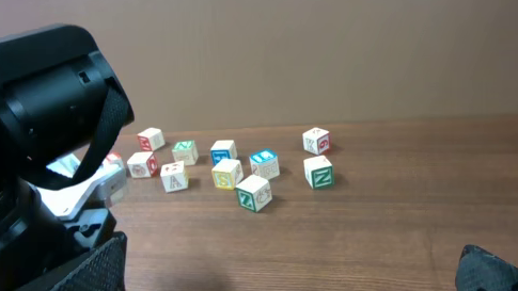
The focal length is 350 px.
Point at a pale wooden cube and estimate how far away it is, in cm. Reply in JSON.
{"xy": [228, 174], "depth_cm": 46.3}
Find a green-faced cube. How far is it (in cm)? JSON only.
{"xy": [264, 158], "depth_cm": 47.6}
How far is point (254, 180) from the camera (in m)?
0.427
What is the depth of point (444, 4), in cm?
53.1
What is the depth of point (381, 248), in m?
0.343
